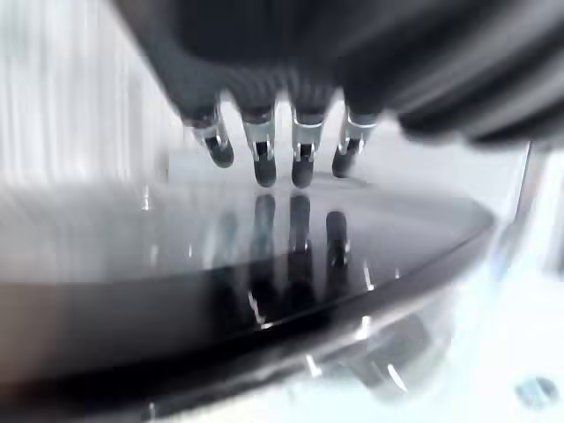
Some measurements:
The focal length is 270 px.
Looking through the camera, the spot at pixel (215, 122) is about 115 mm away.
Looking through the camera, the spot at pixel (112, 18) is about 467 mm away.
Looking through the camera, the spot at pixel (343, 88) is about 65 mm away.
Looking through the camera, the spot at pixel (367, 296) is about 76 mm away.
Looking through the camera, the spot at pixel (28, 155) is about 413 mm away.
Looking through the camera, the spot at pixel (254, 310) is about 63 mm away.
